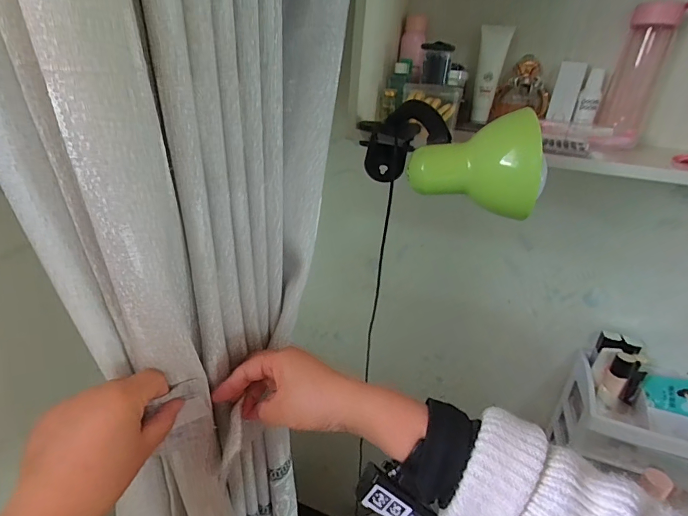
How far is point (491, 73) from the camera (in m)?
0.683
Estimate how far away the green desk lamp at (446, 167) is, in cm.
49.6
